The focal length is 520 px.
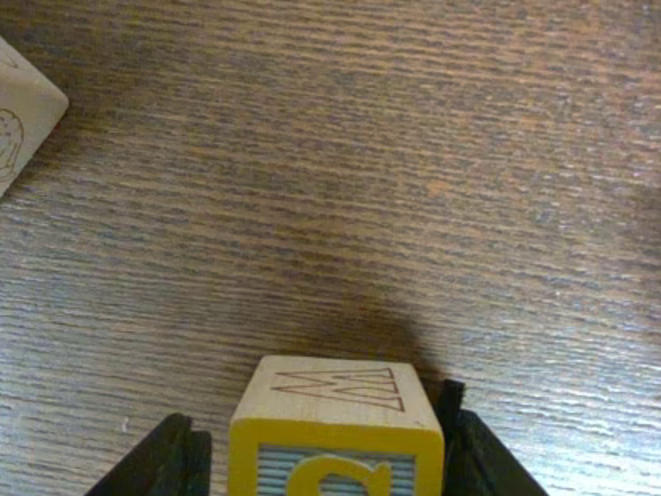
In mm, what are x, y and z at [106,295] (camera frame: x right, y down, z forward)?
(-46, 10, 103)

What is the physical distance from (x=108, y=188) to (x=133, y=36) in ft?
0.099

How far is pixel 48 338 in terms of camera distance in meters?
0.103

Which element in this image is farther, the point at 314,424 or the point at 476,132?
the point at 476,132

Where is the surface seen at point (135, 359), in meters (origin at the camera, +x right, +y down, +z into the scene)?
(-0.040, 0.023, 0.104)

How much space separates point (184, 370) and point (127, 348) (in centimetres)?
1.3

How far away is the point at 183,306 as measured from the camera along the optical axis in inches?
4.04

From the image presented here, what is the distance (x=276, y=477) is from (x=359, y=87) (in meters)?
0.070

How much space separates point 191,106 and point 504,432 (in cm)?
8.8

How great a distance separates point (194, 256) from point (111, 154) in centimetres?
2.7

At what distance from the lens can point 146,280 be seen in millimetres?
102

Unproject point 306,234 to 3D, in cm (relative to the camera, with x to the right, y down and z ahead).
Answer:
(-0.5, -0.3, 10.1)

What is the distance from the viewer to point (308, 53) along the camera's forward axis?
0.099m

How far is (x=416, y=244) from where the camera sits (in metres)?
0.101

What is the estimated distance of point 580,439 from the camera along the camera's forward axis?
103 mm

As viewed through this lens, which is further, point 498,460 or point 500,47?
point 500,47

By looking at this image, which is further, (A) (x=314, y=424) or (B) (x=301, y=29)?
(B) (x=301, y=29)

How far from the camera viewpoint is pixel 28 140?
0.094m

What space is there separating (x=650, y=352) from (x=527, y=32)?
0.064 meters

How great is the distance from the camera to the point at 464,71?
99 mm

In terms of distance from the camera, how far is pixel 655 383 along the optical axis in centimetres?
10.2
